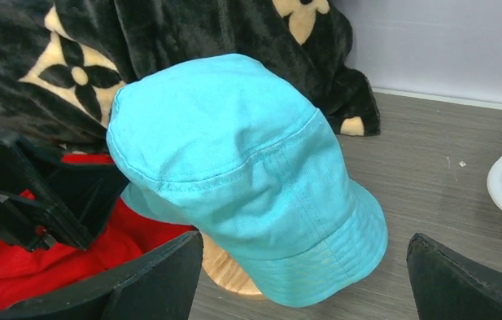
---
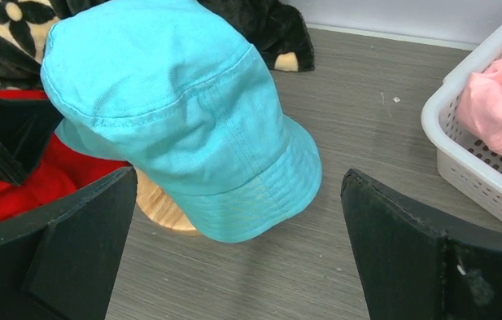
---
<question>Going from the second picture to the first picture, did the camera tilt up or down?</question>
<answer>up</answer>
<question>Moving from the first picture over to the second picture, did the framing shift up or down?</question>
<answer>down</answer>
